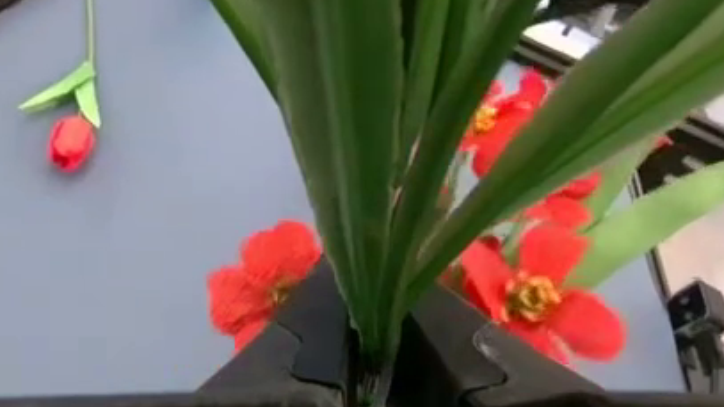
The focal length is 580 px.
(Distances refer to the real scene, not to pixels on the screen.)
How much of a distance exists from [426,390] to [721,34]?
53mm

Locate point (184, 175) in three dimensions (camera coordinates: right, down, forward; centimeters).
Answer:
(-15.4, -2.5, 48.6)

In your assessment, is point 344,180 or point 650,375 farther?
point 650,375

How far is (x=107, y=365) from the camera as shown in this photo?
0.358 m

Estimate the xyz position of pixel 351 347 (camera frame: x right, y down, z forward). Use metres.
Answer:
(-0.001, 0.018, 0.071)

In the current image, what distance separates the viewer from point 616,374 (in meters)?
0.532

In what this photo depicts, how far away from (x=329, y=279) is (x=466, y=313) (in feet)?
0.072

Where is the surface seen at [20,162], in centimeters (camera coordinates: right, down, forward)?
(-26.7, -3.2, 42.6)

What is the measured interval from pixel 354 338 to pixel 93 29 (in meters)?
0.593

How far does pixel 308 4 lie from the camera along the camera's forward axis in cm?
6.3

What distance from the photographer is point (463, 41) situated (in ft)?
0.249

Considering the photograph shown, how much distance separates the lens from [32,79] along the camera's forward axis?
487 millimetres

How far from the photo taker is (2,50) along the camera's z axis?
49.2 cm

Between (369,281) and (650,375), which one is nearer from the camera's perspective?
(369,281)

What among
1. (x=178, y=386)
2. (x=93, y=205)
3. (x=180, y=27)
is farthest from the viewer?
(x=180, y=27)

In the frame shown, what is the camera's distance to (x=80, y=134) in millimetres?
438

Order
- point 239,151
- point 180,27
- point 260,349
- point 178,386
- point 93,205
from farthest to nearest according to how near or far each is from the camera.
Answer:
point 180,27, point 239,151, point 93,205, point 178,386, point 260,349

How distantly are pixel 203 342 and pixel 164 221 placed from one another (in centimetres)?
10.7

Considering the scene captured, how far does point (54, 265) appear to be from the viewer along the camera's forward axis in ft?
1.264

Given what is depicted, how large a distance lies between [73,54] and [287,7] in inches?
21.67

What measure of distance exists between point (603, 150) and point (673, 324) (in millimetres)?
606

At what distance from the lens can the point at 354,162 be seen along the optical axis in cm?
7.2
